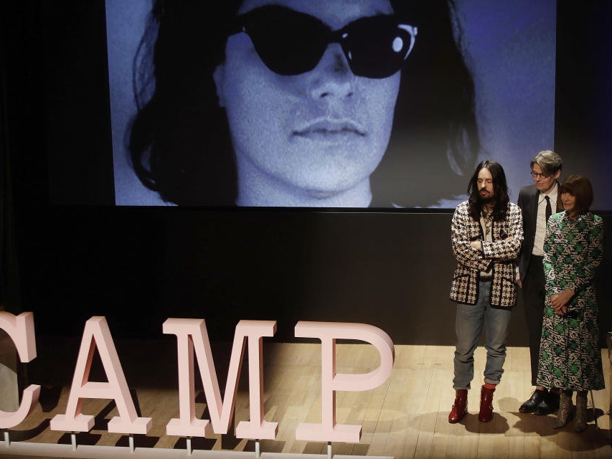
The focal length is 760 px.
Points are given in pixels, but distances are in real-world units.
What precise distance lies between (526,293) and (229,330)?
2.54 m

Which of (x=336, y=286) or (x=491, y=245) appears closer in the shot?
(x=491, y=245)

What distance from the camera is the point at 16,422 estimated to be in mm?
3866

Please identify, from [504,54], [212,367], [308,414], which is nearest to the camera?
[212,367]

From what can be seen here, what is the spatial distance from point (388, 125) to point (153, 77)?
187cm

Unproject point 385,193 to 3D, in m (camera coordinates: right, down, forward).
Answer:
(0.61, -0.27, 5.78)

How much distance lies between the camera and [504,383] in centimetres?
506

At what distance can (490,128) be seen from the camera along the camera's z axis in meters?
5.58

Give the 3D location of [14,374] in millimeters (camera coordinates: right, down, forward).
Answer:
(-1765, 876, 4604)

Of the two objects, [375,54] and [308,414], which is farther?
[375,54]

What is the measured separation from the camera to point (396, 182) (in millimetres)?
5752

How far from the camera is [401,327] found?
5908 millimetres

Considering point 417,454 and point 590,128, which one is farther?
point 590,128

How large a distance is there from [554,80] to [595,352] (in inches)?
88.1

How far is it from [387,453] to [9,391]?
7.50 feet

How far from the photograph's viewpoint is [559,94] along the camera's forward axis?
17.9ft

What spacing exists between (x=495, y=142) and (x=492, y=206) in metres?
1.52

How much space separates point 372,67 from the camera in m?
5.66

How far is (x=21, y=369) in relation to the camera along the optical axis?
500cm

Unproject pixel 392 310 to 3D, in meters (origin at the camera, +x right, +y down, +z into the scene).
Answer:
(0.68, 0.63, 5.90)

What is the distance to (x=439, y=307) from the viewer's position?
5836 mm

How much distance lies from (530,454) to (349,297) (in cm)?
223

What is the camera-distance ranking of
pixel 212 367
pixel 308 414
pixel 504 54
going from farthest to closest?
pixel 504 54, pixel 308 414, pixel 212 367
